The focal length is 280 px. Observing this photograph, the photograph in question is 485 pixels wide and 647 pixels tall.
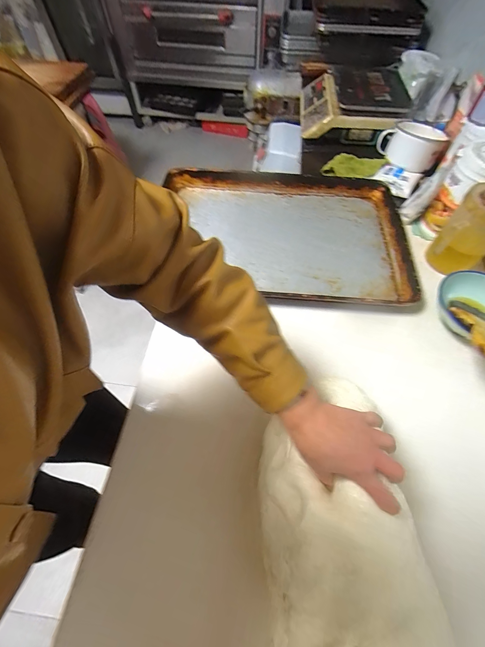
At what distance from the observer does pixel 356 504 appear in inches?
12.14

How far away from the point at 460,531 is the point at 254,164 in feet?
4.011

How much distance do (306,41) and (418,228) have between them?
3.625 feet

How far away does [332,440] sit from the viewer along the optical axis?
11.90 inches

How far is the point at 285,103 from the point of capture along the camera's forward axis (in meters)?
1.354

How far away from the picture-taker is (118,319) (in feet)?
4.949

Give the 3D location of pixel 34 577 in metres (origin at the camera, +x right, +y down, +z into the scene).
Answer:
(-0.725, 0.882, 0.981)

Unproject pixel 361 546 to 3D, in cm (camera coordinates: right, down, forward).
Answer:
(12.5, 23.5, 29.7)

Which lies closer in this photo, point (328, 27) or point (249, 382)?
point (249, 382)

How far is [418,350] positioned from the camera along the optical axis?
1.839 ft

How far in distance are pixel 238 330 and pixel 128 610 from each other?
0.429 metres

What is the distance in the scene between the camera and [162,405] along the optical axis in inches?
19.92

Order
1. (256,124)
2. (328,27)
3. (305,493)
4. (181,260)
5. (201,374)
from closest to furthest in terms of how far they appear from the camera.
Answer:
(181,260) → (305,493) → (201,374) → (328,27) → (256,124)

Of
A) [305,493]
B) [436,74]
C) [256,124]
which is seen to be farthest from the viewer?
[256,124]

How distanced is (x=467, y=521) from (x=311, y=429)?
35.3cm

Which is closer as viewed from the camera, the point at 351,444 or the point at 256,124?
the point at 351,444

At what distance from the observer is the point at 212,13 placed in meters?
1.754

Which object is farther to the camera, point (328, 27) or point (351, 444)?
point (328, 27)

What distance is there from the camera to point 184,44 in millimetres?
1973

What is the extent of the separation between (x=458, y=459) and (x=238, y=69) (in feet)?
8.450

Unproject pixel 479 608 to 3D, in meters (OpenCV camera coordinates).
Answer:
(0.315, 0.378, 0.375)

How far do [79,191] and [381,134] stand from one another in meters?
0.970

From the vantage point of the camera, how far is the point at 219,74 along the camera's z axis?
207.9 centimetres
